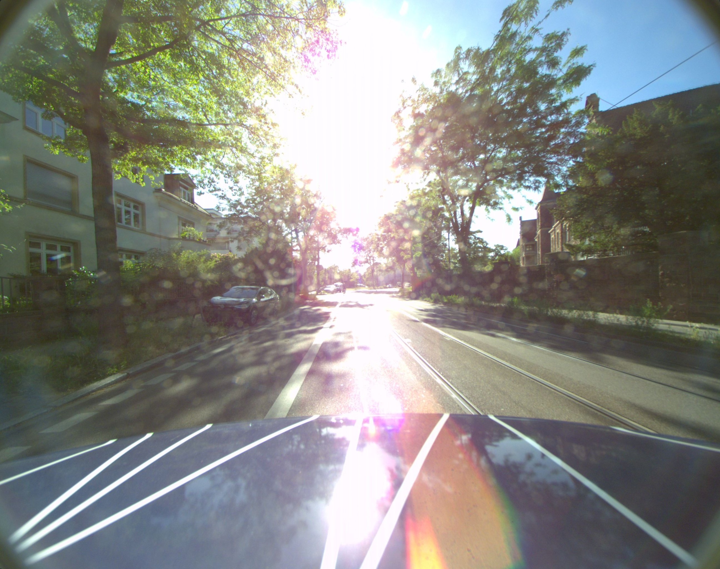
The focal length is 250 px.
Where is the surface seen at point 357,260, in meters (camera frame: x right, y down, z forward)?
(-1.07, -7.63, 72.50)

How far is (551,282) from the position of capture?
42.5 ft

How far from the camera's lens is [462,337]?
7789 mm

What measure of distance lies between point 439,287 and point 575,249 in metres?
13.5

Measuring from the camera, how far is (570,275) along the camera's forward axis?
11.9 metres

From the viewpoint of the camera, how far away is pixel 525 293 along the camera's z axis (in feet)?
49.0

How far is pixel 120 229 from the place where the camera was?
1463cm

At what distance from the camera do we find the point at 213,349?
720cm

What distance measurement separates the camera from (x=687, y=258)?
7.68 m

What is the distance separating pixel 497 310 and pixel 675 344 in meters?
6.24

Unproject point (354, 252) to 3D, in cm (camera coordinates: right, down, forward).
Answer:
(-210, -983, 7243)

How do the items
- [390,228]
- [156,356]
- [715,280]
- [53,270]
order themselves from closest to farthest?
1. [156,356]
2. [715,280]
3. [53,270]
4. [390,228]

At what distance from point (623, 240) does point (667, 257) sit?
25.8ft

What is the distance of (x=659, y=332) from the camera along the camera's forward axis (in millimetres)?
7099

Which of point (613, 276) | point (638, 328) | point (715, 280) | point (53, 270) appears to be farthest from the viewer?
point (53, 270)

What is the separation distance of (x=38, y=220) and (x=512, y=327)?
20008 mm

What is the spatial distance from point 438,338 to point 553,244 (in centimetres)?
5652

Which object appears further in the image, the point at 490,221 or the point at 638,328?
the point at 490,221

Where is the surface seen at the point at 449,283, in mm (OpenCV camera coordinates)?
(8904, -420, 25503)

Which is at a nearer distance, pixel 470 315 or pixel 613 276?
pixel 613 276

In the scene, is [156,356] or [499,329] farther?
[499,329]

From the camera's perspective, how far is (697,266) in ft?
24.7

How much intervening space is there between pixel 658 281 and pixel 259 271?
1089 inches
